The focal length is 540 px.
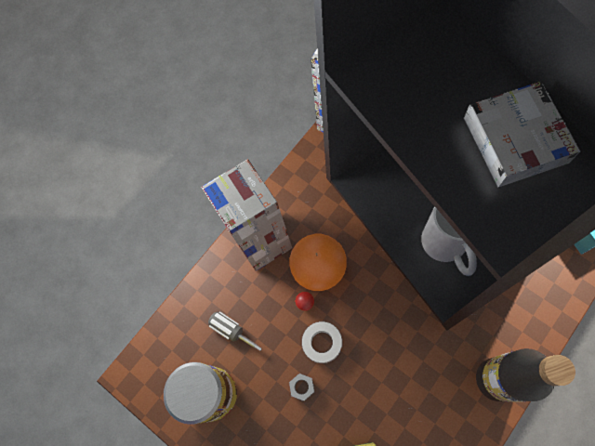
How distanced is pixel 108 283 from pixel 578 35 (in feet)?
4.423

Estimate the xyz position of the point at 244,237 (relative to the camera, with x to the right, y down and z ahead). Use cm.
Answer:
(-6.7, 1.8, 68.0)

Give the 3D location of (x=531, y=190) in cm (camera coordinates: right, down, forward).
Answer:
(22.6, -3.2, 51.3)

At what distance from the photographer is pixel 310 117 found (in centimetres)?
163.0

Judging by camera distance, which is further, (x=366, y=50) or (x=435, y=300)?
(x=435, y=300)

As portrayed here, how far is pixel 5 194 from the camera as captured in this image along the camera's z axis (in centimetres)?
162.8

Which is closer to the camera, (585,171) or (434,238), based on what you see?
(585,171)

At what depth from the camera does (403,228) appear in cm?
82.1

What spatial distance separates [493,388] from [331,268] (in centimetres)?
26.1

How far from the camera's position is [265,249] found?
76.8cm

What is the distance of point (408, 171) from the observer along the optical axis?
20.99 inches

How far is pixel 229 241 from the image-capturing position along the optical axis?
2.786ft

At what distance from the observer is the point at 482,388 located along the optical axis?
73.4 centimetres

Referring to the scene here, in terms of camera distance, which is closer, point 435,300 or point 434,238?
point 434,238

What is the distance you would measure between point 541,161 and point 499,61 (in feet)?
0.435

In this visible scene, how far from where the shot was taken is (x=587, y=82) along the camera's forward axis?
483 mm

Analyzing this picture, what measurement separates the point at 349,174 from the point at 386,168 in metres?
0.060
